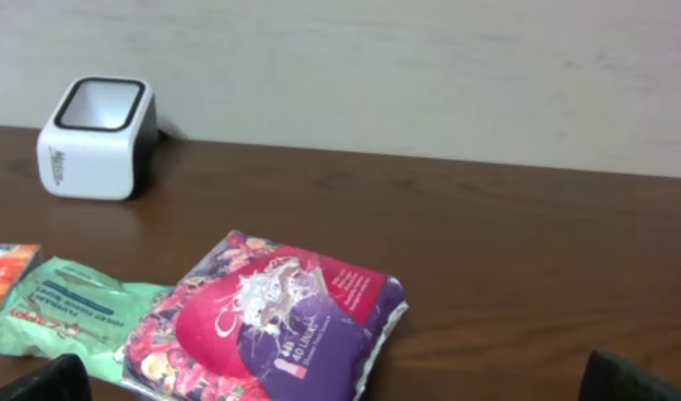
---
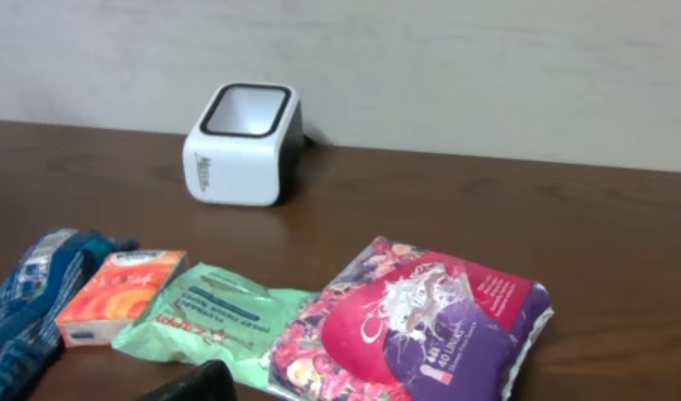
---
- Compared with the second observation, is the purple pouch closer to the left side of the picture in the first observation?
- Yes
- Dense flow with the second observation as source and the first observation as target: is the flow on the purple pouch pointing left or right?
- Left
